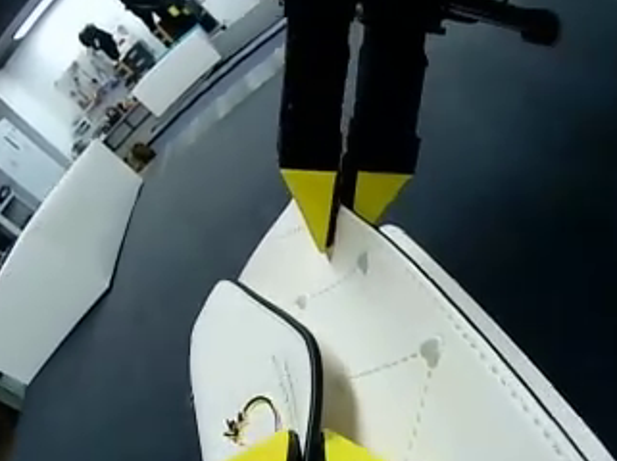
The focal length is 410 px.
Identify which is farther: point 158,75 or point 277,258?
point 158,75

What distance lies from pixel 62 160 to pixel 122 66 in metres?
1.448

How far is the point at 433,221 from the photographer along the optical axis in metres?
0.233

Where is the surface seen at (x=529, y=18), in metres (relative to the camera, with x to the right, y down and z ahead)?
(0.086, -0.088, 0.128)

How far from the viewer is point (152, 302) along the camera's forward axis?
1.339 ft

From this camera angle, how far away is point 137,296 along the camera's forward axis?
44.9 cm

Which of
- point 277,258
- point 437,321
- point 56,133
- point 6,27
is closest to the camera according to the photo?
point 437,321

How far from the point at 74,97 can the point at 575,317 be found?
236.00 inches

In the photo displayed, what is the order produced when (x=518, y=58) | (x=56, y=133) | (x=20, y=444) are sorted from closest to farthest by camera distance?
1. (x=518, y=58)
2. (x=20, y=444)
3. (x=56, y=133)

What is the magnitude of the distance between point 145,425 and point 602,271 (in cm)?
32.5

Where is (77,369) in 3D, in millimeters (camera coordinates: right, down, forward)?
(-303, 172, 447)

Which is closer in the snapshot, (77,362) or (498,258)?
(498,258)

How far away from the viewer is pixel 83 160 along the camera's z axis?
2.228 ft

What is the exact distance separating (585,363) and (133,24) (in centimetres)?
566.4

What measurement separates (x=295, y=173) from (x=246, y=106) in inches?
22.07

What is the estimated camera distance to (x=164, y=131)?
118.4cm

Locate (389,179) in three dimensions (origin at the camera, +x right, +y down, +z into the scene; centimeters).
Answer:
(3.2, -2.0, 15.8)

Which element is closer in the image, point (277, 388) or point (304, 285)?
point (277, 388)

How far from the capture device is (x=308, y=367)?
13.3 cm

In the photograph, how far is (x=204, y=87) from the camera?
1148 millimetres

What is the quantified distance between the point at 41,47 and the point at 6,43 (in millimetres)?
530

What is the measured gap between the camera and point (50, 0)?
3.988 m

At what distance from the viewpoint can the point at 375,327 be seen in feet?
0.454
